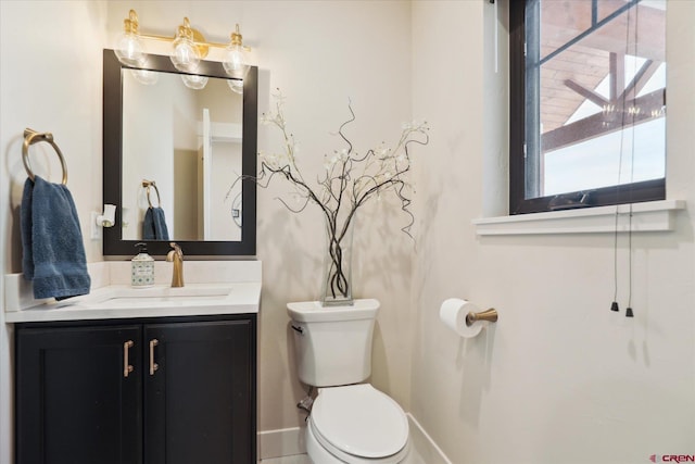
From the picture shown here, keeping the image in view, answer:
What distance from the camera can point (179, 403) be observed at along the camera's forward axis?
1152 mm

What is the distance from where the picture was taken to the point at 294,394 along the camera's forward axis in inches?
69.5

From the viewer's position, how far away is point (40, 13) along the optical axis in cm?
116

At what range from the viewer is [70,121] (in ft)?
4.36

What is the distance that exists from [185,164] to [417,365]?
1584mm

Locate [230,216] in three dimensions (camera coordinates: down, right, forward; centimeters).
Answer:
(-8, -58, 169)

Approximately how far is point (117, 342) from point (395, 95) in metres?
1.71

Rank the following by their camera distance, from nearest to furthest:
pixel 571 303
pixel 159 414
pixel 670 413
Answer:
pixel 670 413 → pixel 571 303 → pixel 159 414

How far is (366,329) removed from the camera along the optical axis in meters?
1.64

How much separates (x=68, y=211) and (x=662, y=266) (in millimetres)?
1689

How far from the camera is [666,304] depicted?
70 cm

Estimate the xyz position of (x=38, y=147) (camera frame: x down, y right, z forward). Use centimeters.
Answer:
(-29, -107, 117)

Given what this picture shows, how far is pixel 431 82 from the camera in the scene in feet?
5.50

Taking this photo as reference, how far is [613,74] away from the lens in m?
0.90

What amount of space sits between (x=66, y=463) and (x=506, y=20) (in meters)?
2.17

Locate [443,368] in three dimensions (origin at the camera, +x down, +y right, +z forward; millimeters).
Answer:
(623, 438, 1538)

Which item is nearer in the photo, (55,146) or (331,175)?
(55,146)

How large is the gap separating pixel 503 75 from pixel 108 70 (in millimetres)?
1736

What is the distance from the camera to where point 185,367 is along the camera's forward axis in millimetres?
1156

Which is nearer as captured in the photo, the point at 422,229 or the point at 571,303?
the point at 571,303

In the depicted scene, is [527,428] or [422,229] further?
[422,229]

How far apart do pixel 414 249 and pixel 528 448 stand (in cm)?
101

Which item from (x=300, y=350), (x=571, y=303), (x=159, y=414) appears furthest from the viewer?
(x=300, y=350)
